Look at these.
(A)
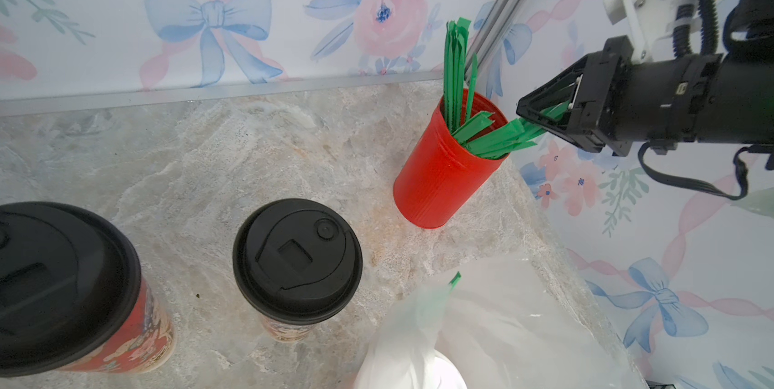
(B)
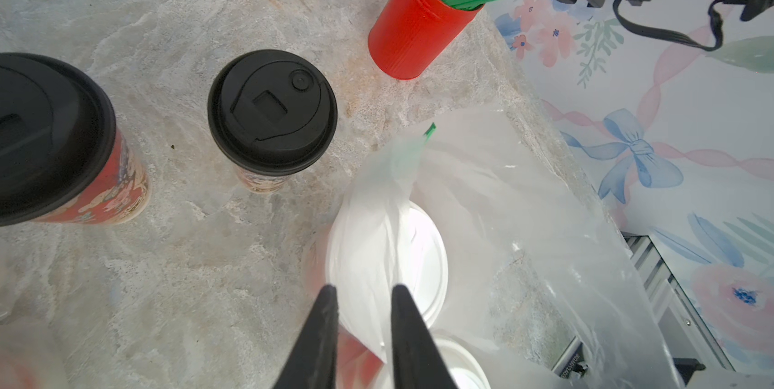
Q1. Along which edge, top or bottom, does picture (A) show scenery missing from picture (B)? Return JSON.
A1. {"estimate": "top"}

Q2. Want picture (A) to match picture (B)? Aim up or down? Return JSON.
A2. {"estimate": "down"}

